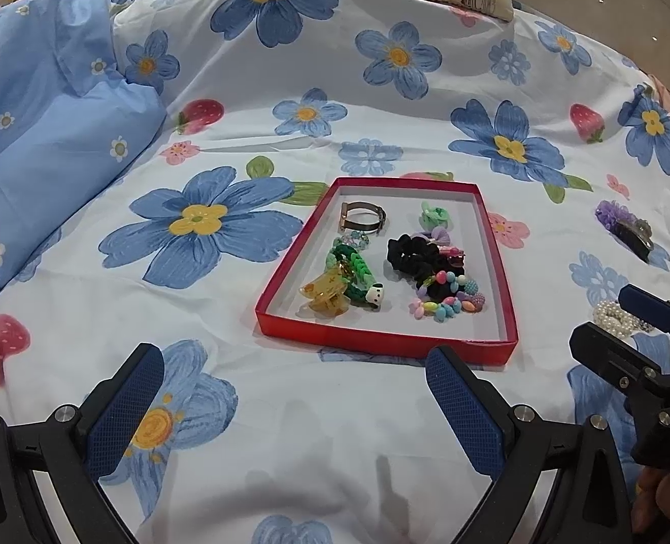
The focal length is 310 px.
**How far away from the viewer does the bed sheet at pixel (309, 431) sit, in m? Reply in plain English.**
The distance from the camera to the bed sheet at pixel (309, 431) is 0.151 m.

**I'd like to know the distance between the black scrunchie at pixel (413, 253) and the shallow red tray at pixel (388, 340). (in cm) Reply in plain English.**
A string stretched from the black scrunchie at pixel (413, 253) to the shallow red tray at pixel (388, 340) would measure 12.3 cm.

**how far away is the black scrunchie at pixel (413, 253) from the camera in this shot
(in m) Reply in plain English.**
The black scrunchie at pixel (413, 253) sits 0.318 m from the camera.

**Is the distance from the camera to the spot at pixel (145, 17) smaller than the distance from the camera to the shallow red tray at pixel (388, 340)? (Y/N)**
N.

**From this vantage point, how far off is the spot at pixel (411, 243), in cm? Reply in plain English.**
The spot at pixel (411, 243) appears at a camera distance of 31.8 cm.

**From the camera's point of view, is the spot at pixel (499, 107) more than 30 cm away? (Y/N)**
Y.

